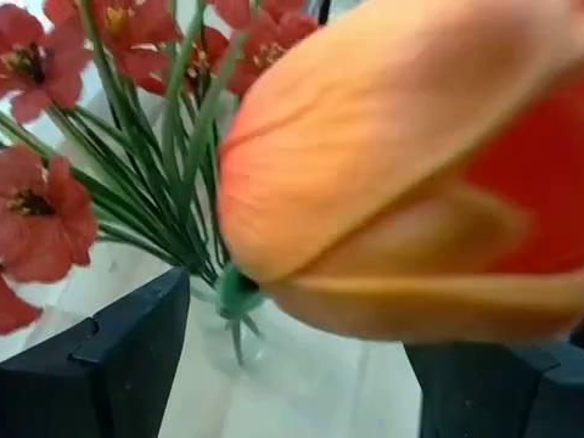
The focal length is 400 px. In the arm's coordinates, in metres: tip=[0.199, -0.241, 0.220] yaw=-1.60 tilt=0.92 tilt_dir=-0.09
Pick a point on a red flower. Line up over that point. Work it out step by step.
Red flower: pixel (28, 220)
Where the gripper would land: (255, 405)
Gap right in the image: about -0.083 m
Gap up in the image: about 0.023 m
Image right, in the arm's axes = (cos(yaw), sin(yaw)) = (cos(-1.60), sin(-1.60)) = (-0.029, -1.000)
Image up, in the arm's axes = (-sin(yaw), cos(yaw)) = (1.000, -0.029)
Move = gap right * image right + gap up * image up = -0.083 * (-0.029, -1.000) + 0.023 * (1.000, -0.029) = (0.025, 0.082) m
Target = tip + move = (0.199, -0.241) + (0.025, 0.082) = (0.224, -0.159) m
Length of the move = sqrt(0.025^2 + 0.082^2) = 0.086 m
Lined up before the move (within 0.02 m)? 0.086 >= 0.02, so no
